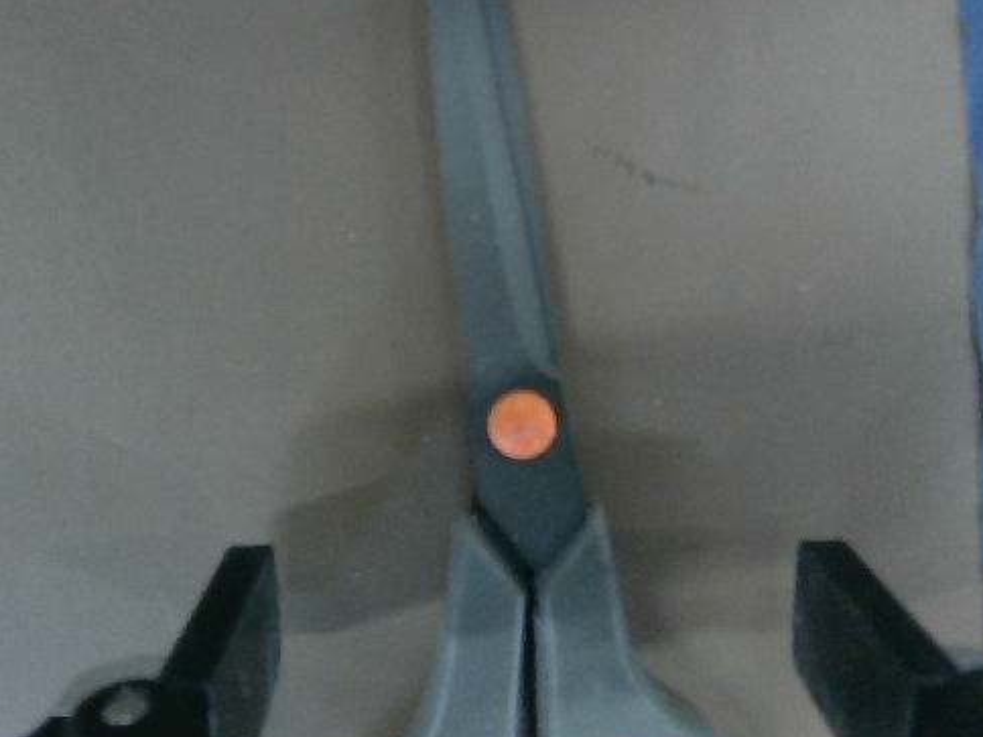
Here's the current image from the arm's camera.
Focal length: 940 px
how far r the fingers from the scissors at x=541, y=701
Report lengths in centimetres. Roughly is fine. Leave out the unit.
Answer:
1
